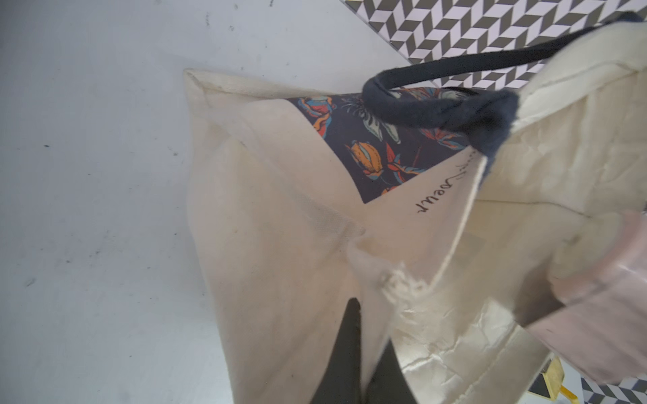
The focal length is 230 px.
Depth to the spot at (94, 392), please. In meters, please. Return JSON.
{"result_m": 0.161}
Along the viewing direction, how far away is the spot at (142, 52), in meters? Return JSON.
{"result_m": 0.240}
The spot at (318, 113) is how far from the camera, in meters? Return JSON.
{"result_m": 0.260}
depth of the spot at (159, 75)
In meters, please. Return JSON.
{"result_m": 0.244}
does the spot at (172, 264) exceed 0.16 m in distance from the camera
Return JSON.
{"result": true}
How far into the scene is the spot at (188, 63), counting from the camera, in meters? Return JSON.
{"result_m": 0.261}
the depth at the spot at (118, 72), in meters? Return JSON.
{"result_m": 0.225}
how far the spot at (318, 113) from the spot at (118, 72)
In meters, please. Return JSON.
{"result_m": 0.203}
